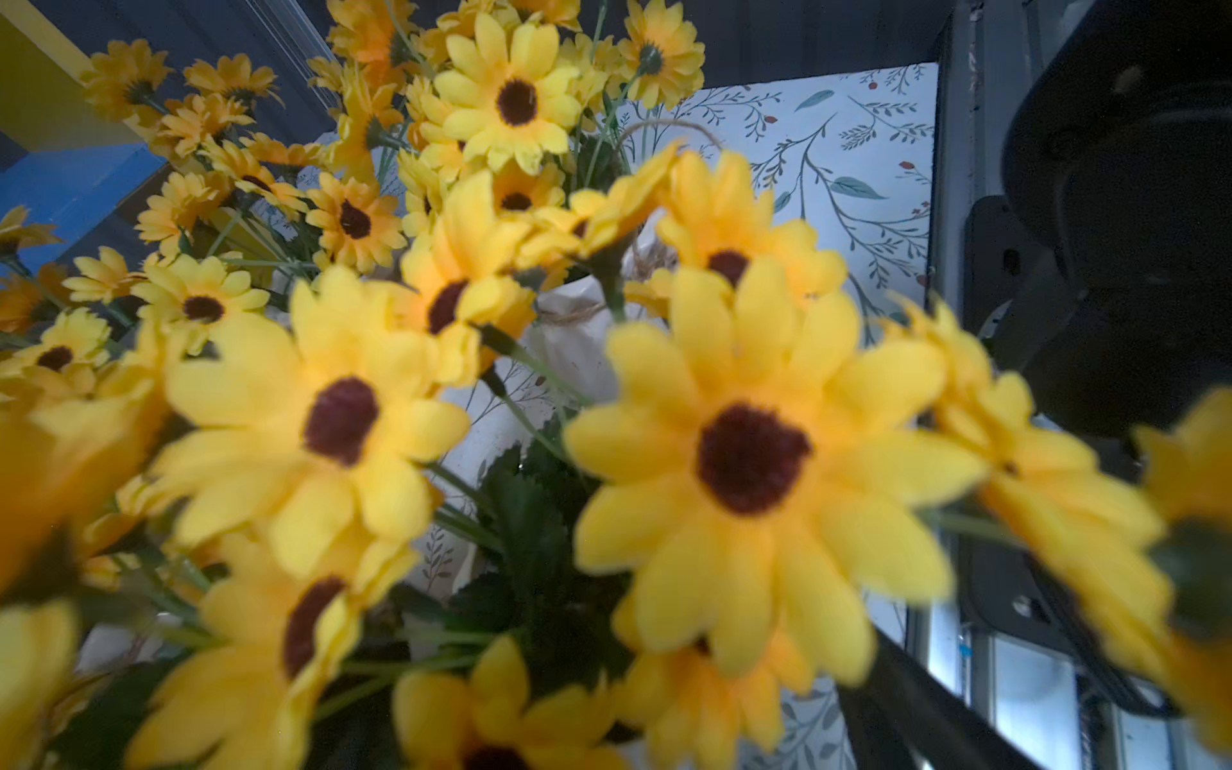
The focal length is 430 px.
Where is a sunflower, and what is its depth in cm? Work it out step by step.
Location: (507, 86)
Endpoints: (435, 82), (579, 109)
Apparent size = √((579 - 435)² + (109 - 82)²) = 147 px
Real size ≈ 4.4 cm
Depth = focal length · real size / apparent size = 430 · 4.4 / 147 = 12.9 cm
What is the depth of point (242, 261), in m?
0.182
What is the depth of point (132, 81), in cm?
18.3
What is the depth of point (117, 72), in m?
0.179
